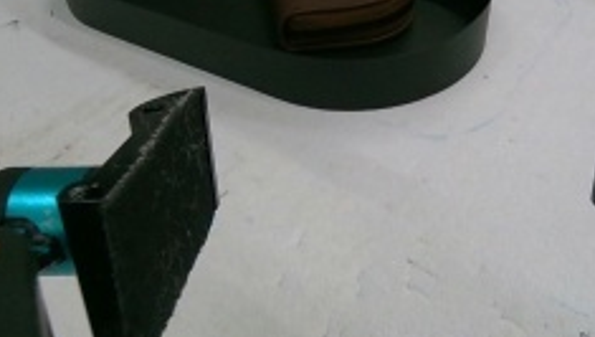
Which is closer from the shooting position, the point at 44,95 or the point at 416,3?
the point at 44,95

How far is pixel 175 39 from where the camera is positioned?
305 millimetres

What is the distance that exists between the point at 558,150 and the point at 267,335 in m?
0.15

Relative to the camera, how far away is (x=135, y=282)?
0.08 metres

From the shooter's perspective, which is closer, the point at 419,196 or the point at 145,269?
the point at 145,269

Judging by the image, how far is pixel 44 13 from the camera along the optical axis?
37.5 cm

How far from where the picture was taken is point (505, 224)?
0.694 ft

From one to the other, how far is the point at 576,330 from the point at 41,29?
342mm

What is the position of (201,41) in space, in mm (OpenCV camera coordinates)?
(-49, -66, 293)

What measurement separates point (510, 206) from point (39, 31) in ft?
0.99

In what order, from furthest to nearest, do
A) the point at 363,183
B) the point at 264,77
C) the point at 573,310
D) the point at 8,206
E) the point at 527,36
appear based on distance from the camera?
the point at 527,36 > the point at 264,77 > the point at 363,183 > the point at 573,310 > the point at 8,206

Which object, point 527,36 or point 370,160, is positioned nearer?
point 370,160

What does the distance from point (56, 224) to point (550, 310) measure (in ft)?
0.54

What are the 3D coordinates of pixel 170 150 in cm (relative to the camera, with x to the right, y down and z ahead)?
(-2.1, -0.3, 9.7)

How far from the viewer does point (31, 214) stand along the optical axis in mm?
84

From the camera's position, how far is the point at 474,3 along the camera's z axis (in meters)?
0.32

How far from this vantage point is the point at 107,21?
13.28 inches

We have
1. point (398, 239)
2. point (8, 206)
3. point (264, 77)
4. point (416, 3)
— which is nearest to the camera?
point (8, 206)

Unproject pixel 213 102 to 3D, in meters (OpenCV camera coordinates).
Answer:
(-0.042, -0.034, 0.288)

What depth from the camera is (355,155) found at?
0.815 ft

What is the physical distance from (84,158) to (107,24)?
0.360 feet

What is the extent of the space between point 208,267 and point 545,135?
16.0 cm

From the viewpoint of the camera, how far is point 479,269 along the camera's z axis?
19.8 cm
